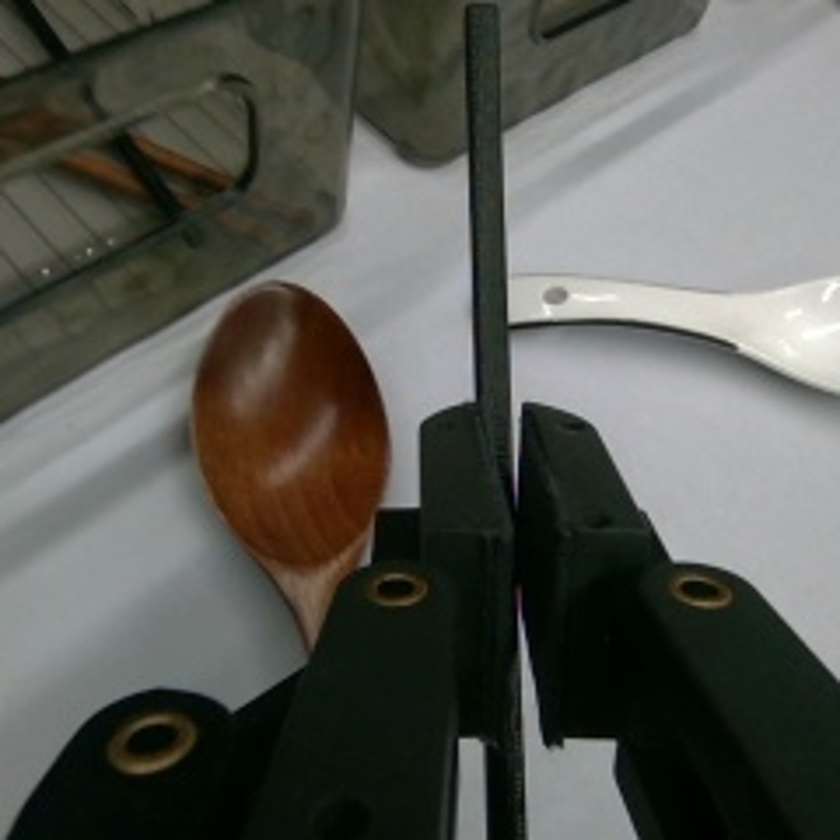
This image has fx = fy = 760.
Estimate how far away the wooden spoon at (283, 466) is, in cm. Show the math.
Actual size ≈ 4.3 cm
Opposite edges: (220, 509), (384, 401)
Apparent size = √((384 − 220)² + (509 − 401)²) = 196 px
Depth = focal length × actual size / apparent size = 760 × 4.3 / 196 = 16.7 cm
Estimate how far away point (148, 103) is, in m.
0.134
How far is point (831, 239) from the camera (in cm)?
24.3
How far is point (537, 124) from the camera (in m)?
0.247
